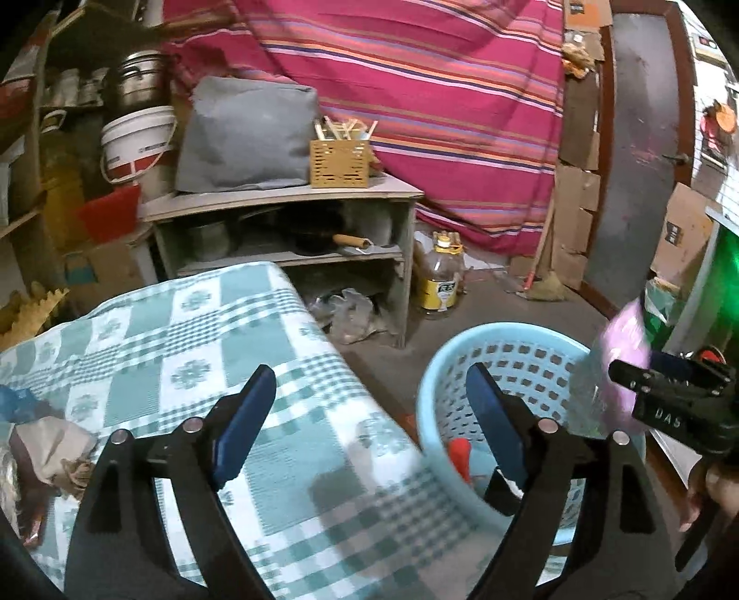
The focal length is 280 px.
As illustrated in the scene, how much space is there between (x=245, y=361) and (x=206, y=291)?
17.7 centimetres

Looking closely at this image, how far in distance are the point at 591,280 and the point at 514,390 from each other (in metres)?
1.428

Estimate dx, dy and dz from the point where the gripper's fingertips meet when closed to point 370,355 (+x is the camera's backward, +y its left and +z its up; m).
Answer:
(-0.846, -0.004, -0.178)

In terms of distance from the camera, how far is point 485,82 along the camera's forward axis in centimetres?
88.4

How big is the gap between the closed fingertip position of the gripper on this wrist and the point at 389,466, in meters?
0.105

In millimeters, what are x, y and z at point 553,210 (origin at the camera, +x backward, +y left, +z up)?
(-1278, -1003, 458)

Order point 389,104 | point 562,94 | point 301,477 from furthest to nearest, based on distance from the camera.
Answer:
1. point 562,94
2. point 389,104
3. point 301,477

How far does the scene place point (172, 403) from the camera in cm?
21.5

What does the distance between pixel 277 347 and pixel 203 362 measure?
8.7 centimetres

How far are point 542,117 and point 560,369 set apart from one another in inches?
52.75

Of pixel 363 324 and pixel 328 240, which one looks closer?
pixel 328 240

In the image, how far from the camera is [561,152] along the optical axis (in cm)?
119.1

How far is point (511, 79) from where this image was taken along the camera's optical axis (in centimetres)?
87.4

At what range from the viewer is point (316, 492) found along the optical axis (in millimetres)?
163

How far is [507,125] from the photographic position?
1003 mm

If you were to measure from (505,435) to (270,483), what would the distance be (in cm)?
17.5

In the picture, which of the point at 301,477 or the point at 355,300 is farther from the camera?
the point at 355,300

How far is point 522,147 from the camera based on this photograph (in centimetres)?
106.9

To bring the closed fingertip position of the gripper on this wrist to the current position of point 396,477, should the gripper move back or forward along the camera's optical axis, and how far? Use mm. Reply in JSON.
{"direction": "forward", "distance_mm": 42}

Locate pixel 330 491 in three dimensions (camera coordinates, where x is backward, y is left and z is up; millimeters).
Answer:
(-163, 27, -138)

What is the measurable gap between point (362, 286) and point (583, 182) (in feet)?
4.451

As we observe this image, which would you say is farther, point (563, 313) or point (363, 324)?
point (563, 313)

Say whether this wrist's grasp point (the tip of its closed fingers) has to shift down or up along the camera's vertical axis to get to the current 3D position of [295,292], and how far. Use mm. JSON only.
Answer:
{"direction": "up", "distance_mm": 36}

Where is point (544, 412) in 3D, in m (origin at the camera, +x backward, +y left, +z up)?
(-0.309, -0.237, -0.160)

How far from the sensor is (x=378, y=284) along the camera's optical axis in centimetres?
105.3

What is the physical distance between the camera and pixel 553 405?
29.8 centimetres

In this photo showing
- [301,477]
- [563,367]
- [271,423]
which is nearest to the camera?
[301,477]
